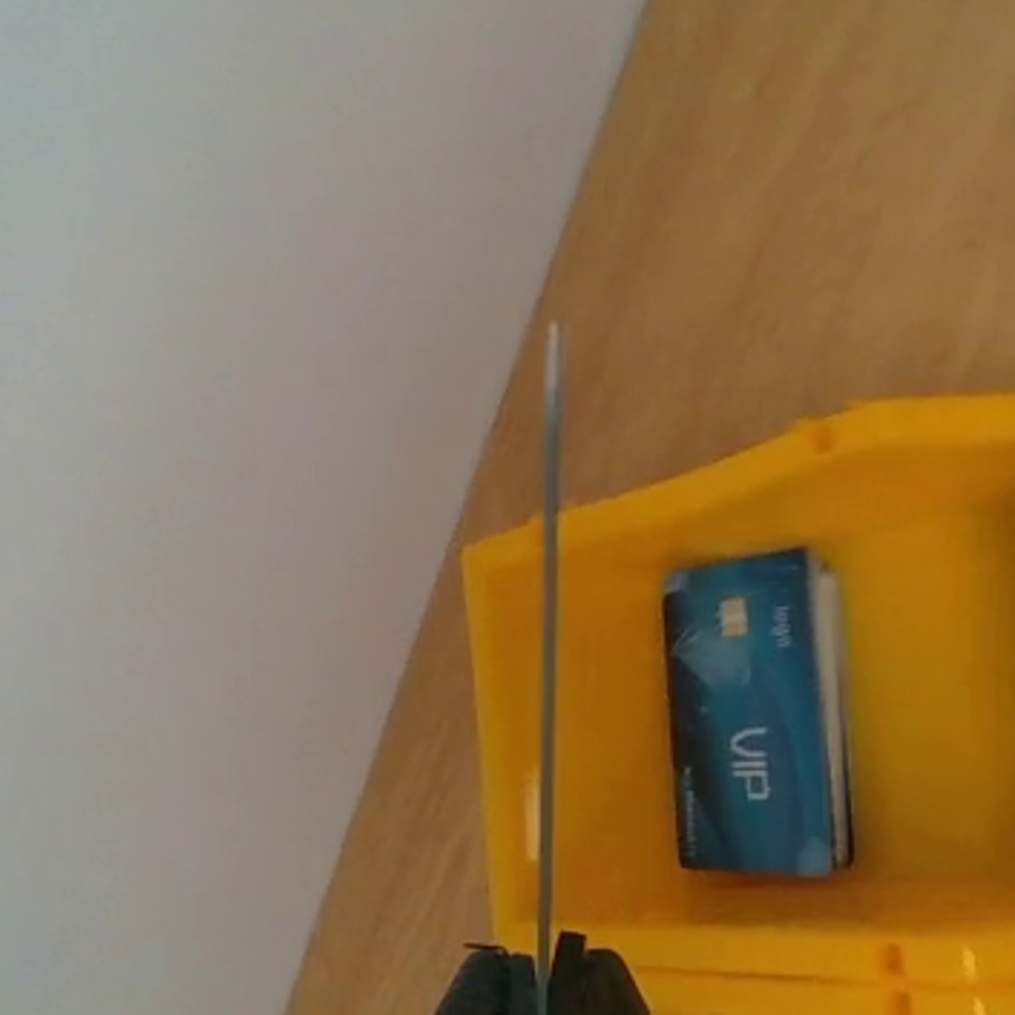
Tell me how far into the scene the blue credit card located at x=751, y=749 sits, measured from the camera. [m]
Approximately 0.328 meters.
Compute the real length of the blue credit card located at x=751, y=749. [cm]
Approximately 9.1 centimeters.
